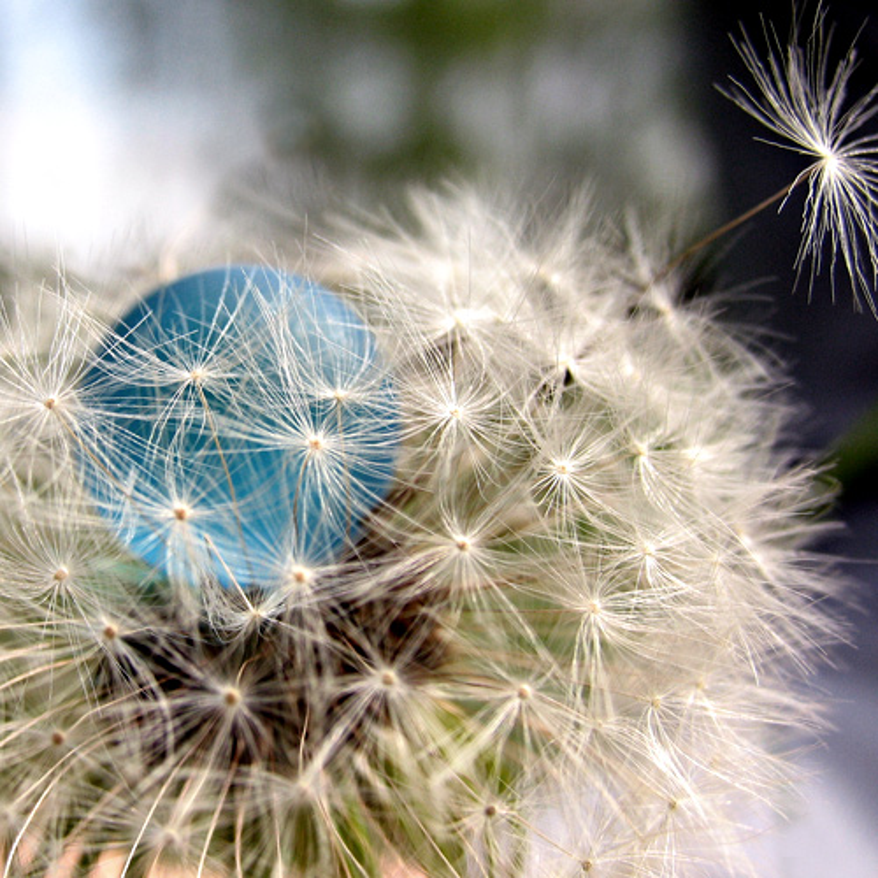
> Set the gripper width for the blue glass ball: how wide is it? A rough figure will do.
Something like 15 mm.
> What distance separates the blue glass ball at (x=239, y=427) from the dandelion stem at (x=727, y=227)? A rough figure will do.
The distance is about 27 mm.
